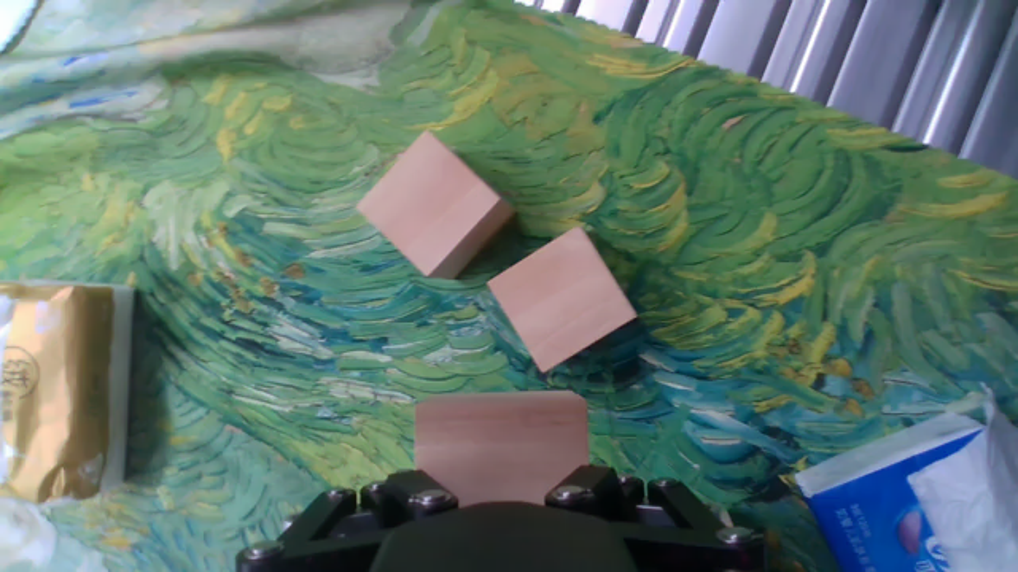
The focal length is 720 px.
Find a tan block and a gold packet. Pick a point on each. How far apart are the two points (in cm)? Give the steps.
Tan block: pixel (433, 207), depth ≈ 39.8 cm
Gold packet: pixel (58, 320), depth ≈ 43.5 cm
Gap across the image ≈ 23.9 cm
Depth gap = 43.5 - 39.8 = 3.7 cm
Distance = sqrt(gap across the image^2 + depth gap^2) = sqrt(23.9^2 + 3.7^2) = 24.2 cm
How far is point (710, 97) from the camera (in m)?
0.434
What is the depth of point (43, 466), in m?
0.434
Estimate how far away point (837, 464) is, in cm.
40.0
